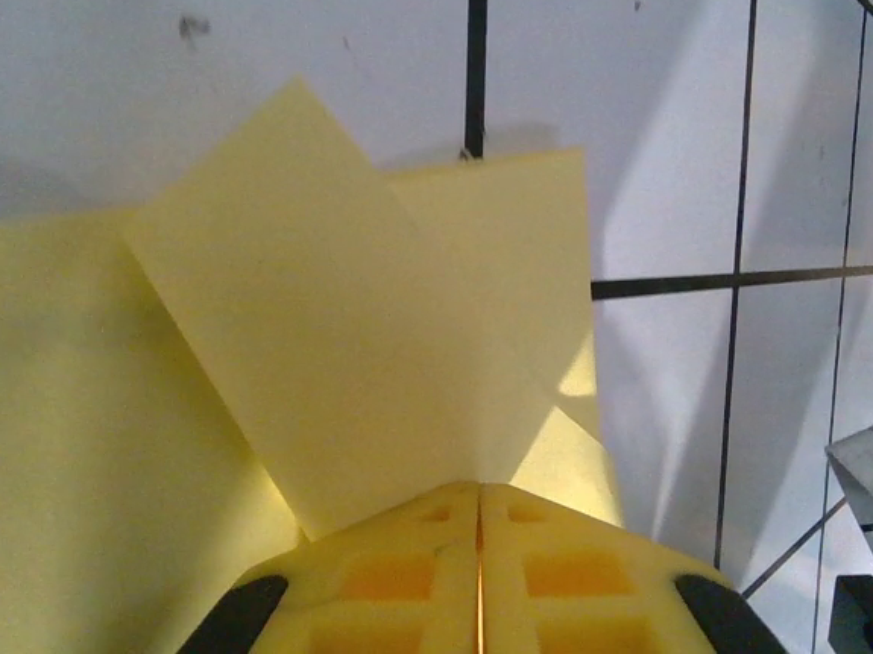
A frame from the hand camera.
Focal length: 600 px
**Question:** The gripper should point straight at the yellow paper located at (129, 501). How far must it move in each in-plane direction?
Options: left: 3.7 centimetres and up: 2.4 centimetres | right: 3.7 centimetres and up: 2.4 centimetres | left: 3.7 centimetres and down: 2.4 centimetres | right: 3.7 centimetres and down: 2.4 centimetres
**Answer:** left: 3.7 centimetres and up: 2.4 centimetres

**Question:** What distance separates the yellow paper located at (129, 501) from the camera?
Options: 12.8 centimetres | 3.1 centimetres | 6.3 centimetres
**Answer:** 6.3 centimetres

